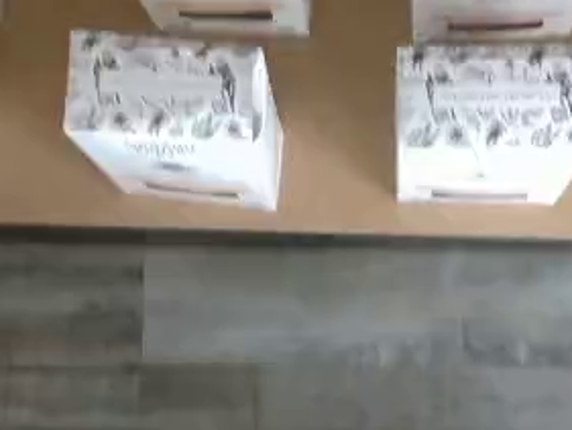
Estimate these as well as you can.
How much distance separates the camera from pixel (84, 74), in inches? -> Pixel (84, 74) sits about 31.2 in away.
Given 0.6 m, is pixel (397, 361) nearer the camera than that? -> no
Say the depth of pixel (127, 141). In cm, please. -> Depth: 79.5 cm.
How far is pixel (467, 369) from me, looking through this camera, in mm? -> About 983 mm.
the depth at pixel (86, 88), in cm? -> It's roughly 79.0 cm from the lens.
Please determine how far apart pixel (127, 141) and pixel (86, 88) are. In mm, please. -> 41 mm or so.
